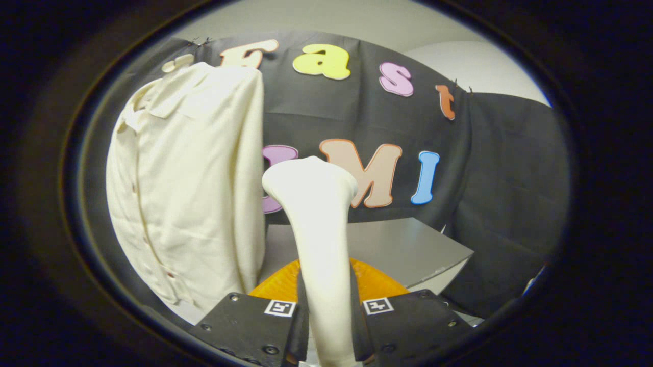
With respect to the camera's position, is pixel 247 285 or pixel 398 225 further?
pixel 398 225

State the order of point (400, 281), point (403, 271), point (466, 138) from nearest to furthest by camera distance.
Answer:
point (400, 281) < point (403, 271) < point (466, 138)

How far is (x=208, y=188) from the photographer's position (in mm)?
162

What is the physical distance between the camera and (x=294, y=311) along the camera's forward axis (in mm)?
60

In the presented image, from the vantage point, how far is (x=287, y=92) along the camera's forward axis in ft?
1.61

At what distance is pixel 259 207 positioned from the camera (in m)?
0.23

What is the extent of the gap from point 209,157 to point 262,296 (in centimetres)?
17.8

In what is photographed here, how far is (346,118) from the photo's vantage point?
0.57m

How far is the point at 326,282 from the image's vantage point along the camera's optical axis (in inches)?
3.88

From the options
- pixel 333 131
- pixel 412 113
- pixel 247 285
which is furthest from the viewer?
pixel 412 113

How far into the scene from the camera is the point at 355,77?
526mm

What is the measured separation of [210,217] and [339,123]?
548mm

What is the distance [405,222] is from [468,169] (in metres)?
0.73

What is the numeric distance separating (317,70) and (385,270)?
0.77m

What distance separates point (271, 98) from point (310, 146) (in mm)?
259

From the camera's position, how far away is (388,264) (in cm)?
31.6

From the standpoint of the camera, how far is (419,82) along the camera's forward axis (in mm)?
587

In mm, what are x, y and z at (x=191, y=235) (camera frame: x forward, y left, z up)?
(157, 186, -70)

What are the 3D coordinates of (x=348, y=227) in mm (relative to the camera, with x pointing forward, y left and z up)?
(501, -56, -132)

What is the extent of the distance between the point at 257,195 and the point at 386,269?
0.973 feet

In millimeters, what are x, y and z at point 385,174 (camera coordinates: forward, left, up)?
(672, -230, 75)

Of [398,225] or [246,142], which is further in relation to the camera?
[398,225]
